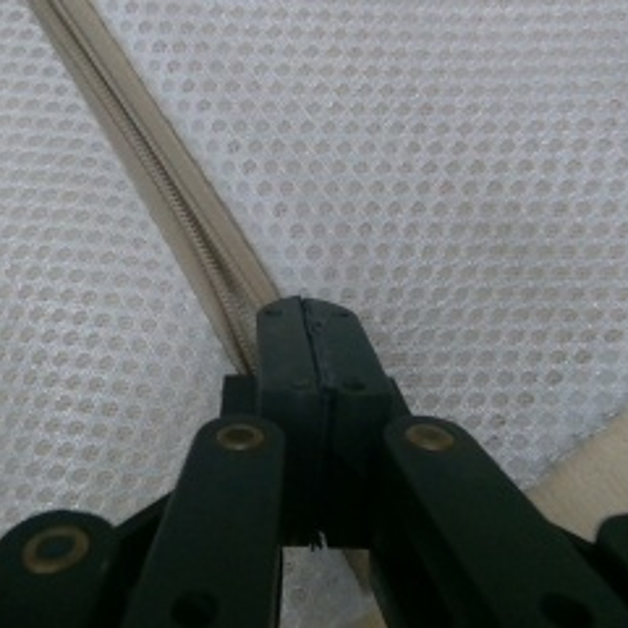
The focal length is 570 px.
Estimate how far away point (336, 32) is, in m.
0.121
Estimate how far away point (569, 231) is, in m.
0.110
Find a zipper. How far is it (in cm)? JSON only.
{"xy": [145, 145], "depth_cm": 12.1}
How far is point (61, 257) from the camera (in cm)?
11.9
